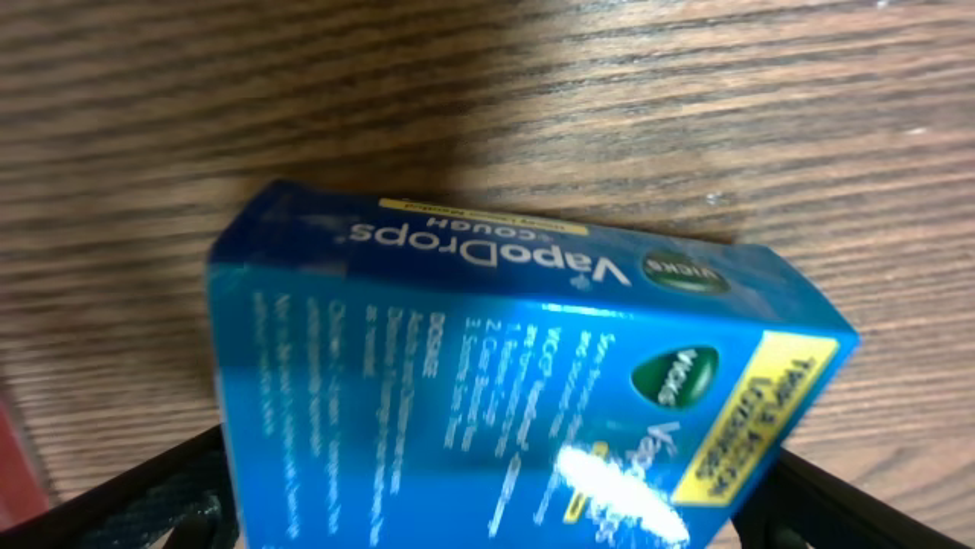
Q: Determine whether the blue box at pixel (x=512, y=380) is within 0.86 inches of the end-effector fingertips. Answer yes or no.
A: No
